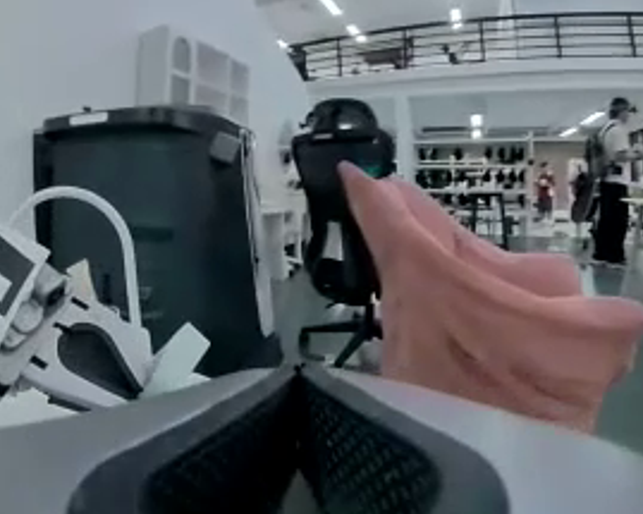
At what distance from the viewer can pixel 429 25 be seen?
207.52 inches

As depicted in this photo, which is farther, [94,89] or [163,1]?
[163,1]

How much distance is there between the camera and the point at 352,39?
19.306 ft

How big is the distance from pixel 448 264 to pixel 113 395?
1.972 feet

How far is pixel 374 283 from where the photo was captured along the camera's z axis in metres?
1.488

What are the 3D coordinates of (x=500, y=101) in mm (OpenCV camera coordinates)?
(3274, -2682, 5727)

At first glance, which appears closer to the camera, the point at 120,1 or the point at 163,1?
the point at 120,1

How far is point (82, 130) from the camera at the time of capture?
785 mm

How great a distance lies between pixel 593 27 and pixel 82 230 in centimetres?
694.9

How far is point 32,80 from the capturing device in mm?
1390

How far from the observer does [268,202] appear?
139.77 inches

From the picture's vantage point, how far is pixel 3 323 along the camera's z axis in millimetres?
193

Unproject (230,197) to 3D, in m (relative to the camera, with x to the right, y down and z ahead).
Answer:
(-0.258, -0.165, 0.993)

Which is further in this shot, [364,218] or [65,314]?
[364,218]

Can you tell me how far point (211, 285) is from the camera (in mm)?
955

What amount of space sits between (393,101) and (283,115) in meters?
2.603

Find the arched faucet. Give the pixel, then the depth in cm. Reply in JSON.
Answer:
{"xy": [127, 240], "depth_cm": 50.5}

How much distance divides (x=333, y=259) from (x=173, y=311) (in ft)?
2.476
